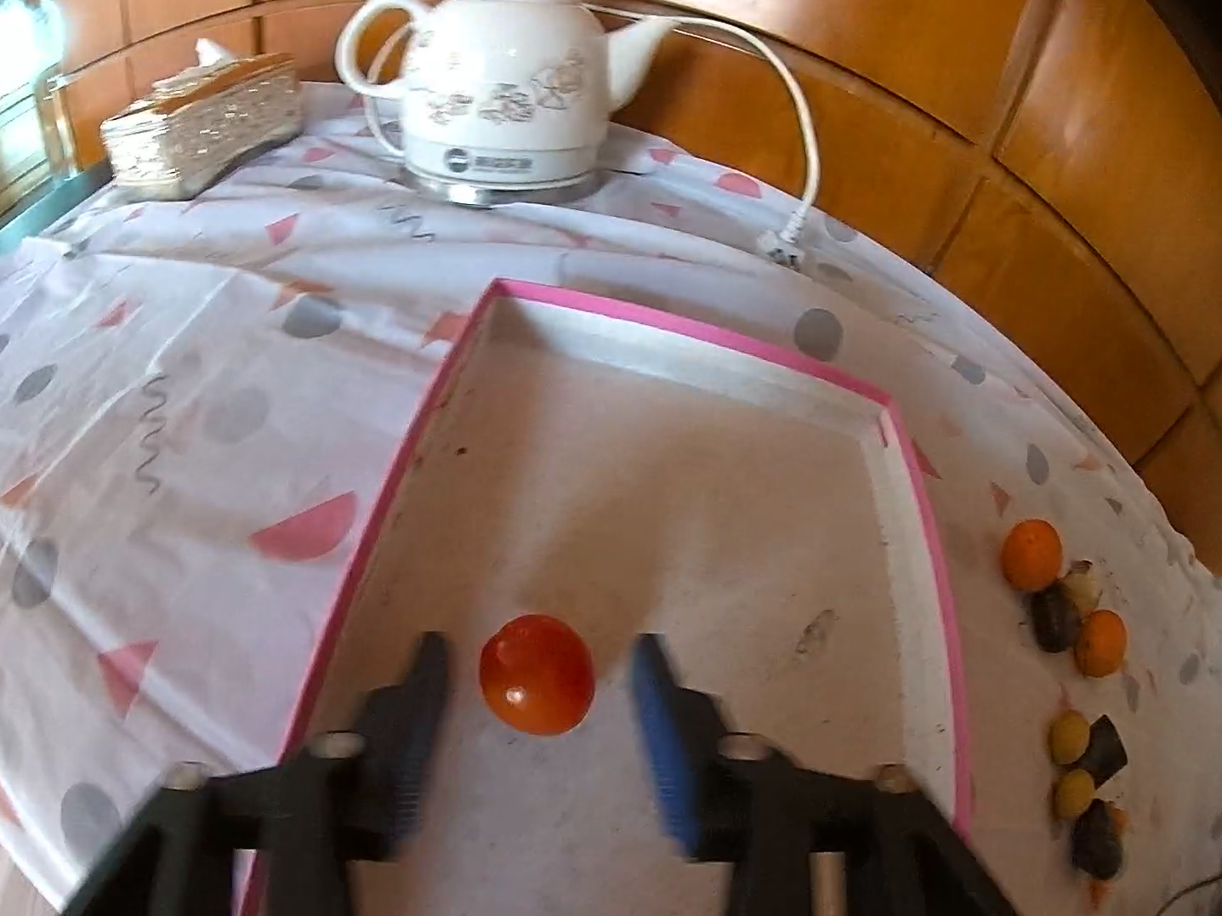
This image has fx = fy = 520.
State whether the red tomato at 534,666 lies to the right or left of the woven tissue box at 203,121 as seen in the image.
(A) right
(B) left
(A) right
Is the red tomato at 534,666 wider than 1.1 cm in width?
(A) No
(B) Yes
(B) Yes
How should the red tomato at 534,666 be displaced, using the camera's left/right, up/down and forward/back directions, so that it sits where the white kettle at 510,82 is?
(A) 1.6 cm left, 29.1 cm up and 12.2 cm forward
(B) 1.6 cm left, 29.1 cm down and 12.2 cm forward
(A) 1.6 cm left, 29.1 cm up and 12.2 cm forward
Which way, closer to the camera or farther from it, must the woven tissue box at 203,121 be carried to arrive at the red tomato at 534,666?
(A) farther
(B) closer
(B) closer
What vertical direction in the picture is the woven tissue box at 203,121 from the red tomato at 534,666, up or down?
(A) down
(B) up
(B) up
